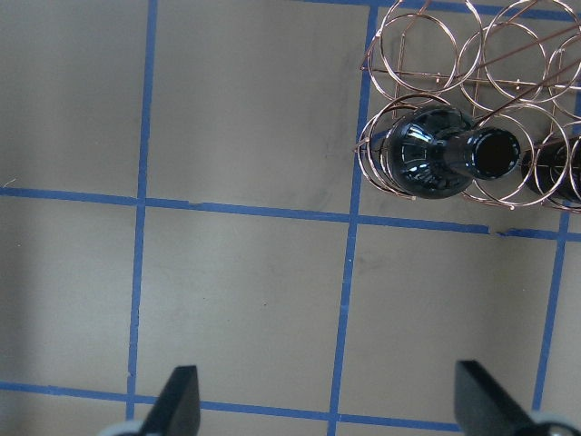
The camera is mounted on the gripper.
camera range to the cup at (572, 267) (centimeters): Can't see any cup
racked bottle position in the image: (423, 153)
